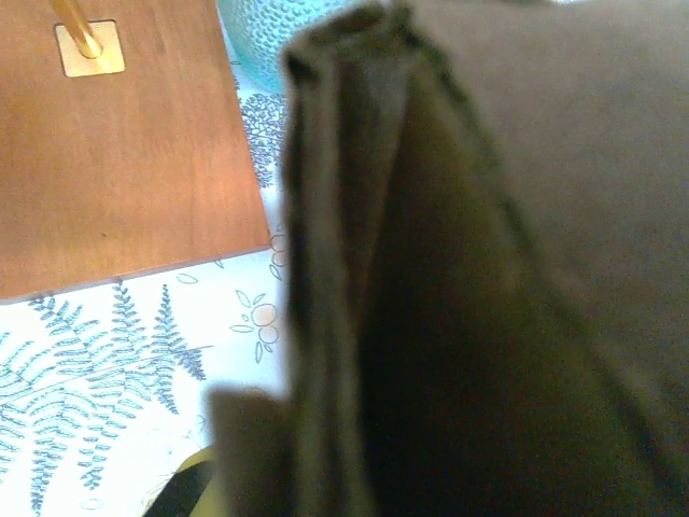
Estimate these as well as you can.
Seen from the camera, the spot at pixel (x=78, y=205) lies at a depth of 180 millimetres.
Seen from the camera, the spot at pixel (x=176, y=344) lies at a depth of 199 millimetres.
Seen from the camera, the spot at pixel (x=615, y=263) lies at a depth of 270 millimetres.
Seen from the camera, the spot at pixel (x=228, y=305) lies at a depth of 207 millimetres.
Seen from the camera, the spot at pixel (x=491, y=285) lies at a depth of 261 millimetres.
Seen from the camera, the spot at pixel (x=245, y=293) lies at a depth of 209 millimetres.
